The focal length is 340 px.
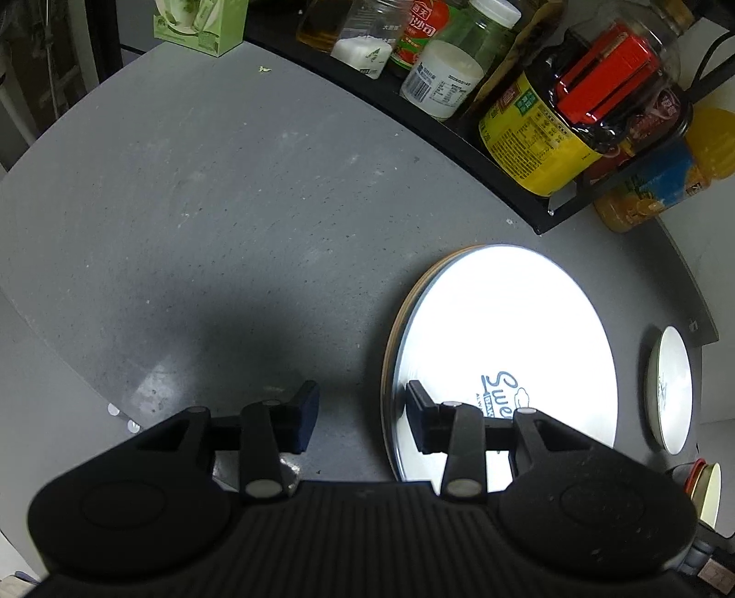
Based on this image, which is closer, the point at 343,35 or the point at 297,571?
the point at 297,571

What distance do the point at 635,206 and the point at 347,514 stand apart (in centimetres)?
43.6

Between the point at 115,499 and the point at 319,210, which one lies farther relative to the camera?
the point at 319,210

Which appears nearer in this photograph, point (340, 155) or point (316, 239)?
point (316, 239)

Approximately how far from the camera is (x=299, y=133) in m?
0.223

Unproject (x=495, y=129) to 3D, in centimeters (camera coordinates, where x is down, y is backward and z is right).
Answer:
(-14.1, -23.9, 10.4)

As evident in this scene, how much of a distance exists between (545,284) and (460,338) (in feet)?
0.240

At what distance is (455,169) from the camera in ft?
0.879

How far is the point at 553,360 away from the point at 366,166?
192 millimetres

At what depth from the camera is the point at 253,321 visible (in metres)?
0.179

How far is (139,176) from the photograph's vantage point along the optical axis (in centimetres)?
17.3

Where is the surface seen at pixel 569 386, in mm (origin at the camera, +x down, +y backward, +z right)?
(59, -210, 145)

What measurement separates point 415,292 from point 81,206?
8.37 inches

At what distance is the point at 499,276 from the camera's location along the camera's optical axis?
196mm

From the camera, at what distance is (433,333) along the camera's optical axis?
182 millimetres

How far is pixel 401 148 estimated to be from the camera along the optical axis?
0.253 m

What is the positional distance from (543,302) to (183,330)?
222mm

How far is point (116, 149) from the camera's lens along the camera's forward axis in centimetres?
17.0

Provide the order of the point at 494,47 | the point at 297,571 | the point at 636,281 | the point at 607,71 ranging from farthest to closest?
the point at 636,281, the point at 494,47, the point at 607,71, the point at 297,571

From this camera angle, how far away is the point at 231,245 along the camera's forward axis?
0.185m

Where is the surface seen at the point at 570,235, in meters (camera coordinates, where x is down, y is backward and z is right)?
(-0.071, -0.310, 0.213)

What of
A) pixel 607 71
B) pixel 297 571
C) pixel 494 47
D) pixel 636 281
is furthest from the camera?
pixel 636 281

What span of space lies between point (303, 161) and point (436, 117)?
125 millimetres
